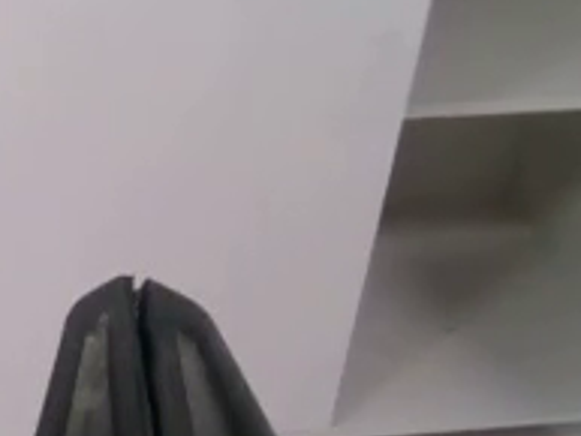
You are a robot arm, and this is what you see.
pixel x=362, y=43 depth (from camera): 469 millimetres
measured depth of pixel x=501, y=245: 775 millimetres
farther item, pixel x=555, y=383 vs pixel x=278, y=136: pixel x=555, y=383
distance from camera to pixel x=130, y=88: 445 millimetres
pixel x=97, y=208 depth value: 472 millimetres
